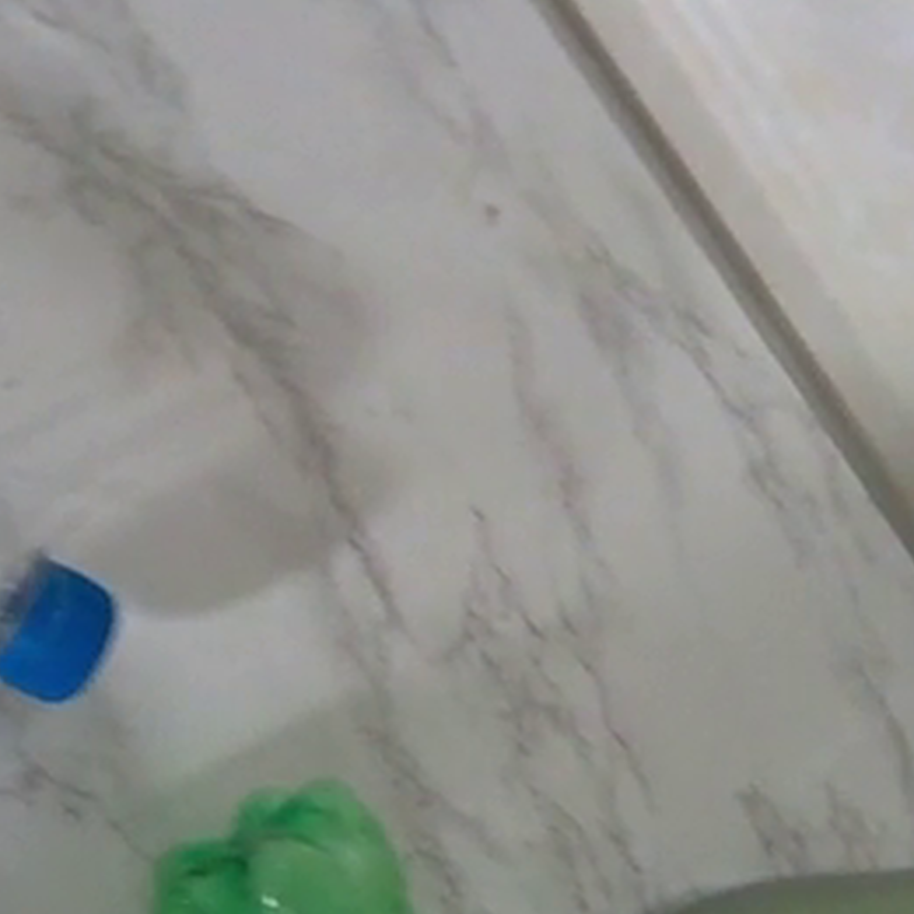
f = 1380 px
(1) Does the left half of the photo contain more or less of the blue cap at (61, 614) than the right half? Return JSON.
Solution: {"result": "more"}
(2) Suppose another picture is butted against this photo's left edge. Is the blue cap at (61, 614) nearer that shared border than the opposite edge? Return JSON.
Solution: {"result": "yes"}
